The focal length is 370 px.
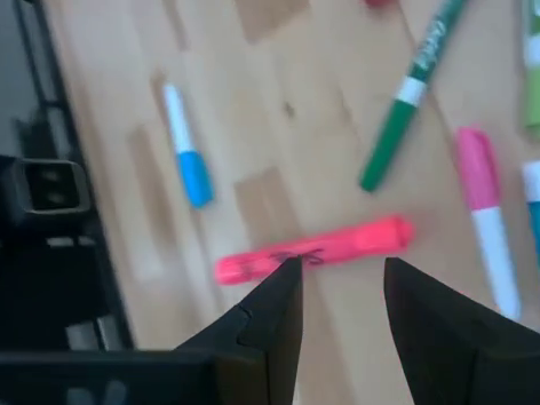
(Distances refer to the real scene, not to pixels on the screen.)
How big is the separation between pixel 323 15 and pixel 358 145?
75mm

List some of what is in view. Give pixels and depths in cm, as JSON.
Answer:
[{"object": "pink marker", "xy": [318, 249], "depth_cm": 19.4}]

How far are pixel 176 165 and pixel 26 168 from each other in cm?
11.8

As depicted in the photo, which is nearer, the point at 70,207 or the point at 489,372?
the point at 489,372

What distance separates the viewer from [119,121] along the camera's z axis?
0.304 metres

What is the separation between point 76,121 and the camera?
338mm

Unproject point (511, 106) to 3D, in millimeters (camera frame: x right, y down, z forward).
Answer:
(105, -42, 151)

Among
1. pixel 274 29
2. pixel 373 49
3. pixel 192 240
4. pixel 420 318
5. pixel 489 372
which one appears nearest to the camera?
pixel 489 372

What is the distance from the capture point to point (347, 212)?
0.650 ft

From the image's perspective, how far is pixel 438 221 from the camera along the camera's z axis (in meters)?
0.171

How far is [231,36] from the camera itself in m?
0.237

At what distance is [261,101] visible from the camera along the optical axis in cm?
22.7

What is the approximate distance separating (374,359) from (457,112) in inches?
5.23

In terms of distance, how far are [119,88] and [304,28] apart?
16.6 centimetres

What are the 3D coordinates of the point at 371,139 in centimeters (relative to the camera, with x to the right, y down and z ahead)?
(5.3, -3.3, 18.9)

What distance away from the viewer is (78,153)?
33.4 centimetres

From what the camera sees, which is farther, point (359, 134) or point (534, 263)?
point (359, 134)

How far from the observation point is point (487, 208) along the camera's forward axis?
152mm
